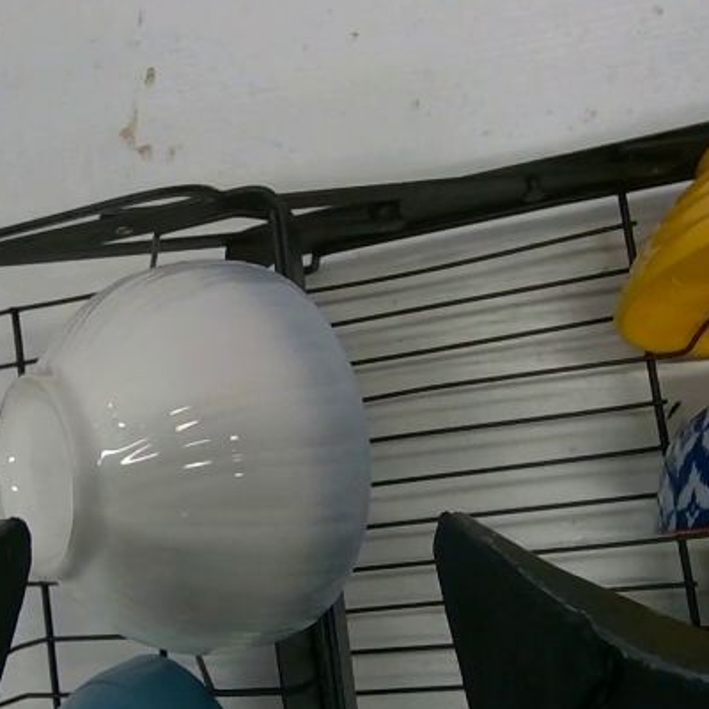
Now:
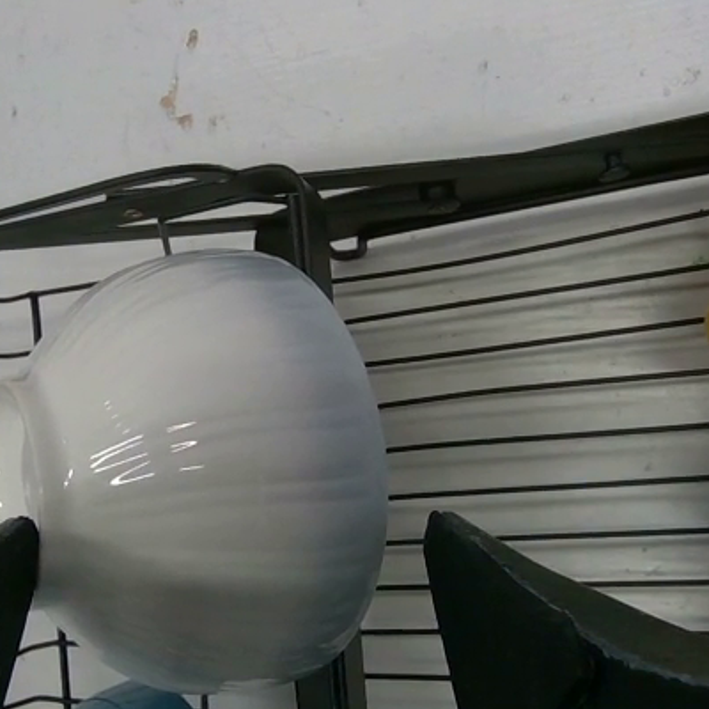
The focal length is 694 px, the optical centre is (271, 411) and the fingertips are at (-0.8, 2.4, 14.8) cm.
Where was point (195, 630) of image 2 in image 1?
[205, 596]
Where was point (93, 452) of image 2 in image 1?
[121, 435]
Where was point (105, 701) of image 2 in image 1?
[103, 682]
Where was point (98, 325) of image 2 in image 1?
[112, 325]
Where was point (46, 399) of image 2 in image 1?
[74, 389]
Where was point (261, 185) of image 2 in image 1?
[245, 203]
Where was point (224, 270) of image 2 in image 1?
[219, 275]
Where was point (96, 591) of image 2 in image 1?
[119, 564]
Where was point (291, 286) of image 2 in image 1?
[280, 289]
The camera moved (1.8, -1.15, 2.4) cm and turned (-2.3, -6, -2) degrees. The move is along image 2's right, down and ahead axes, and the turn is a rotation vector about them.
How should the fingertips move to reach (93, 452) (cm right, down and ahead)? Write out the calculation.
Same point in image 1: (121, 435)
Lens distortion: small
With the camera's turn undone = (121, 435) rotated by (2.3, 6, 2) degrees = (195, 403)
Shift in x = 195 - 93 = 102 px
Pixels from centre = 195 - 271 = -76 px
Depth = (focal length * move right - pixels from centre * move ahead) / shift = (694 * 1.8 - (-76) * 2.4) / 102 = (1249.2 - (-182.4)) / 102 = 1431.6 / 102 = 14.0 cm
Right of the camera = (x - centre x) * depth / focal length = (93 - 271) * 14.0 / 694 = -3.6 cm
Down from the camera = (y - centre y) * depth / focal length = (452 - 411) * 14.0 / 694 = 0.8 cm
From the fingertips = (right, down, depth) - fingertips = (-3.6, 0.8, 14.0) - (-0.8, 2.4, 14.8) = (-2.8, -1.6, -0.8) cm
Is that point where the fingertips would close? maybe
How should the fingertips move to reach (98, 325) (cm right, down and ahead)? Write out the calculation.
Same point in image 1: (112, 325)
Lens distortion: small
With the camera's turn undone = (112, 325) rotated by (2.3, 6, 2) degrees = (190, 294)
Shift in x = 190 - 98 = 92 px
Pixels from centre = 190 - 271 = -81 px
Depth = (focal length * move right - pixels from centre * move ahead) / shift = (694 * 1.8 - (-81) * 2.4) / 92 = (1249.2 - (-194.4)) / 92 = 1443.6 / 92 = 15.7 cm
Right of the camera = (x - centre x) * depth / focal length = (98 - 271) * 15.7 / 694 = -3.9 cm
Down from the camera = (y - centre y) * depth / focal length = (325 - 411) * 15.7 / 694 = -1.9 cm
From the fingertips = (right, down, depth) - fingertips = (-3.9, -1.9, 15.7) - (-0.8, 2.4, 14.8) = (-3.1, -4.3, 0.9) cm
Is that point where the fingertips would close? no
